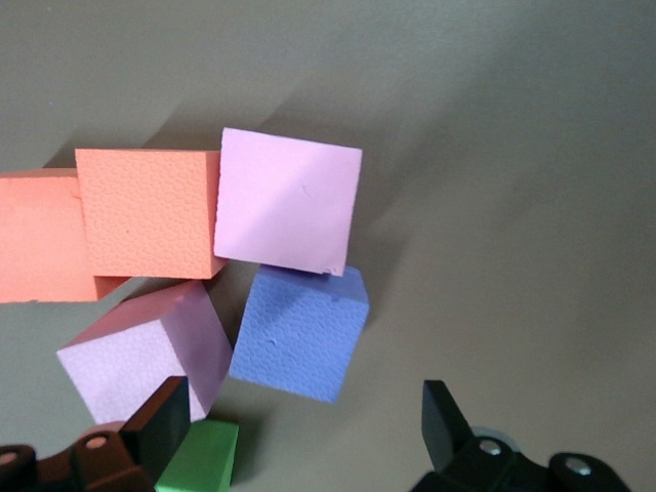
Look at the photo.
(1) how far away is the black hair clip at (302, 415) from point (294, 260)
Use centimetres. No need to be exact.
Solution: I can't answer that: there isn't a black hair clip in the photo.
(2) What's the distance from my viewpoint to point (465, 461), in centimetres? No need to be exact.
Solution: 10 cm
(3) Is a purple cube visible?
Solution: yes
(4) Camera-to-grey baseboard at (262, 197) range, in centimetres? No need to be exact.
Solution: This image doesn't seem to have a grey baseboard in it.
